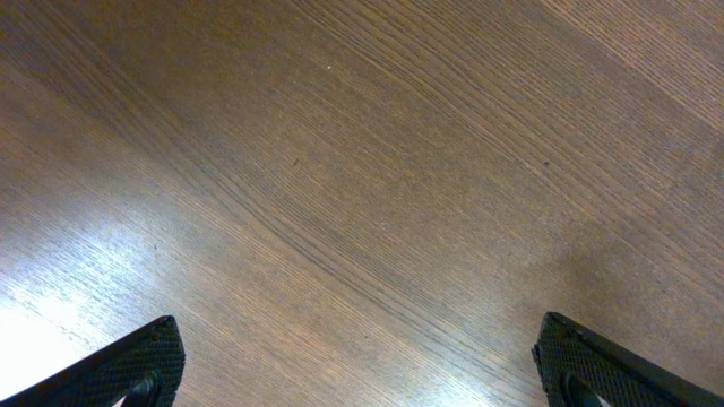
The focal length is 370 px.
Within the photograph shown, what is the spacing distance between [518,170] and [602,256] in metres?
0.10

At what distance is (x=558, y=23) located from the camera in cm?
27.1

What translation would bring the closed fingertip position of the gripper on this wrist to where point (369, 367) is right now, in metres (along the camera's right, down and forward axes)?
(0.006, 0.113, 0.233)

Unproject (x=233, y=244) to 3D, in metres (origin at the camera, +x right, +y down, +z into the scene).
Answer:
(-0.114, 0.035, 0.321)

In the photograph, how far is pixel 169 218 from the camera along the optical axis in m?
0.32

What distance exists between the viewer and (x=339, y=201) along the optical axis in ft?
1.00

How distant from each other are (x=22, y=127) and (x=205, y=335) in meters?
0.24

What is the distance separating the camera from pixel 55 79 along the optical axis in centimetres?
31.1

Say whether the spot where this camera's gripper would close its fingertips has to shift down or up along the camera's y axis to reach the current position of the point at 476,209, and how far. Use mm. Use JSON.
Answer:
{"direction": "up", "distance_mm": 30}

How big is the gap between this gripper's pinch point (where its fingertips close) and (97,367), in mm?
56

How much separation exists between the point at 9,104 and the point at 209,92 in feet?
0.60

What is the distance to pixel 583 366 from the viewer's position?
0.251 feet

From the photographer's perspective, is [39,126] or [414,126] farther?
[39,126]

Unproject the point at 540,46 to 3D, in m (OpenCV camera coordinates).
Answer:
(0.133, -0.119, 0.275)

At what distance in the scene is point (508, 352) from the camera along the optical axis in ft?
1.03

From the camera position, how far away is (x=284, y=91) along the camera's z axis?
0.972 feet

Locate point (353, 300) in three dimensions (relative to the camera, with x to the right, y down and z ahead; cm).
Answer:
(-0.9, 8.3, 31.9)

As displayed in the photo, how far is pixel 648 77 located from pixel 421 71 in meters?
0.17

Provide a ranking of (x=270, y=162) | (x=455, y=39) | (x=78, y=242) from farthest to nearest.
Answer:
(x=78, y=242) → (x=270, y=162) → (x=455, y=39)

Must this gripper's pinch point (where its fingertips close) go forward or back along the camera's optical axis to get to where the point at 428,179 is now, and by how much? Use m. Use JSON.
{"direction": "forward", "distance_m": 0.202}

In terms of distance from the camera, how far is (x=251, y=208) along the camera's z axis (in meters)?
0.31

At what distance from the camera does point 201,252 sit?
325 mm

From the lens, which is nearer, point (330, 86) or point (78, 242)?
point (330, 86)

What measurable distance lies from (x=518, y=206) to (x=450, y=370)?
15.5cm

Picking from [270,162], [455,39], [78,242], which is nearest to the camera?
[455,39]

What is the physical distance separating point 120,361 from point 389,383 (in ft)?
0.98

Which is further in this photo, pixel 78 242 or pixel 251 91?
pixel 78 242
